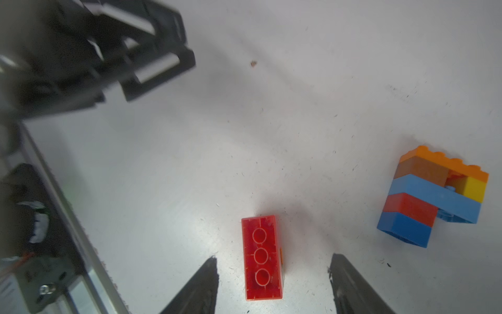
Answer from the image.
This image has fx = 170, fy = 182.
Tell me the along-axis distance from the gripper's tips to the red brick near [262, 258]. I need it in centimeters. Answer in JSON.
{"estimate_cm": 4.1}
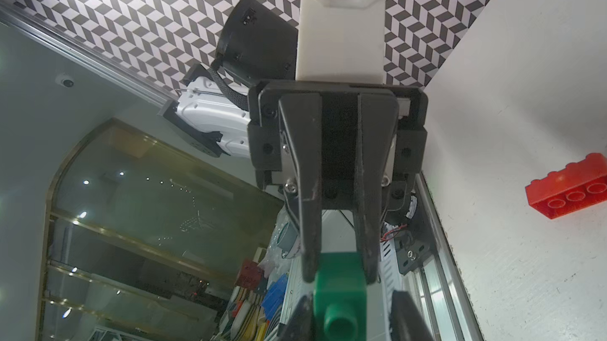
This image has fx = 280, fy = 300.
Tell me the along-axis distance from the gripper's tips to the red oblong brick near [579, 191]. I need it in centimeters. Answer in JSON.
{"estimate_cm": 12.4}
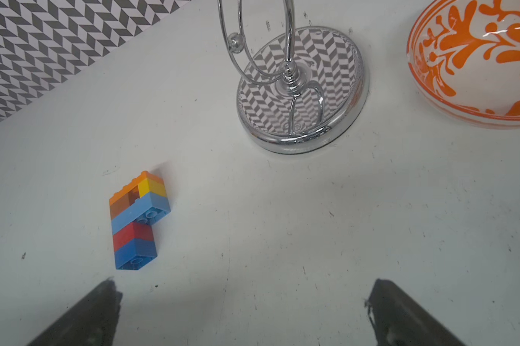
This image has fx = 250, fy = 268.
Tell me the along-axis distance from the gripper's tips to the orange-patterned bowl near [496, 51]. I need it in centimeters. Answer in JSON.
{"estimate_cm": 14.6}
